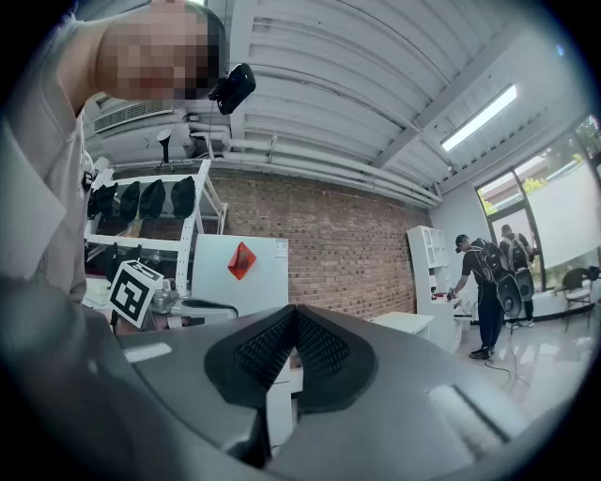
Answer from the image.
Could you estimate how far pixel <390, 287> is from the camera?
164.2 centimeters

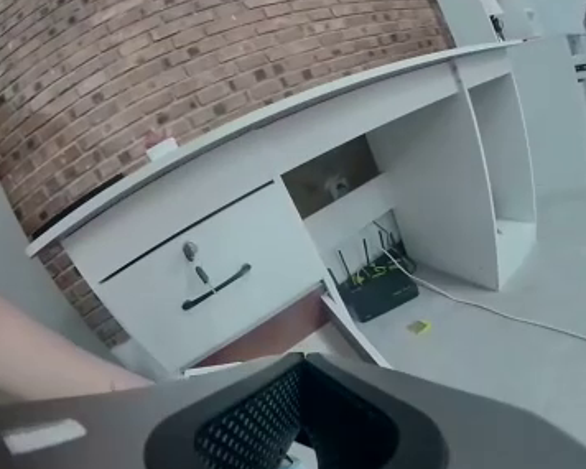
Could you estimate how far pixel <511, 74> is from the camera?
51.7 centimeters

